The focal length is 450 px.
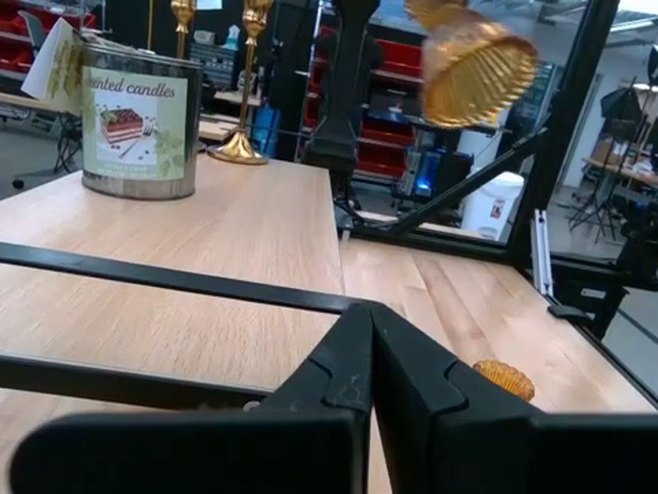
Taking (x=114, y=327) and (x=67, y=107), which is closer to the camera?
(x=114, y=327)

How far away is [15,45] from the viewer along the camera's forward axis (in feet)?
14.824

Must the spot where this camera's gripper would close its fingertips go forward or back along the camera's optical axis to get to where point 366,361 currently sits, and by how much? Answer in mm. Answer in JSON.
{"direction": "back", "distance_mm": 34}

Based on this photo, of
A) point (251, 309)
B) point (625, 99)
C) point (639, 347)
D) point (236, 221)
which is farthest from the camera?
point (625, 99)

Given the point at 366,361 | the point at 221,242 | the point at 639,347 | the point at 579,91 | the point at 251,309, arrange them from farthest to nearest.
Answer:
the point at 639,347 → the point at 579,91 → the point at 221,242 → the point at 251,309 → the point at 366,361

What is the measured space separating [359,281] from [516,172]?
1.141 feet

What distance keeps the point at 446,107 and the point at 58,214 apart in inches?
9.33

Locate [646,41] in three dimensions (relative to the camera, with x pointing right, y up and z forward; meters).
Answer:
(3.220, 2.079, 4.462)

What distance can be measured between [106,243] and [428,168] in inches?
185.47

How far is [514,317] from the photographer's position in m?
0.595

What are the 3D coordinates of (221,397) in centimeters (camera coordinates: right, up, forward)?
(-3.4, -4.7, 14.0)

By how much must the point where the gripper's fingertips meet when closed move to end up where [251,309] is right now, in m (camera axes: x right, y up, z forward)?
(-0.042, -0.006, 0.075)

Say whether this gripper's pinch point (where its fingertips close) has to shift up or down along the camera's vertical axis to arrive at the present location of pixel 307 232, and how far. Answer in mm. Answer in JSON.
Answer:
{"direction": "up", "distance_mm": 29}

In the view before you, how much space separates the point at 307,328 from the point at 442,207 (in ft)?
2.073

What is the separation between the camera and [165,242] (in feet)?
0.779

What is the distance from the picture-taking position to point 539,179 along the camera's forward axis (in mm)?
746

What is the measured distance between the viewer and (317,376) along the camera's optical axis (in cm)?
6.9

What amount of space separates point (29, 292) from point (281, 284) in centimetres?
10.2

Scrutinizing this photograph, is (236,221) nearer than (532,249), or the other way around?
(236,221)

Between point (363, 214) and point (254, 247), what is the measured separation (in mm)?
651

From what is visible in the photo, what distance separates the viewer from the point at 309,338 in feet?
0.568

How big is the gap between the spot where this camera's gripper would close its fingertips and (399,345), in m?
0.029

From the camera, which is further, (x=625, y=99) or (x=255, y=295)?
(x=625, y=99)

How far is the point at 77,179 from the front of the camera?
1.027ft

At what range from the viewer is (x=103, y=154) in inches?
11.20

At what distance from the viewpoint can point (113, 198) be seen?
11.42 inches

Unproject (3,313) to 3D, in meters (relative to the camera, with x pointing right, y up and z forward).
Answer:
(-0.110, -0.022, 0.148)
